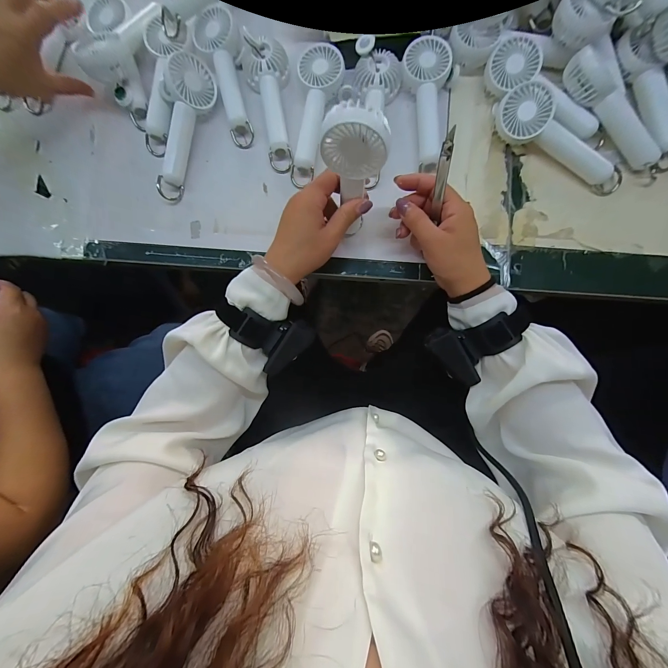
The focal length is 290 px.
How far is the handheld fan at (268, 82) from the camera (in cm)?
36.2
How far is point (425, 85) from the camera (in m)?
0.34
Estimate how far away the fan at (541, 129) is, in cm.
33.7
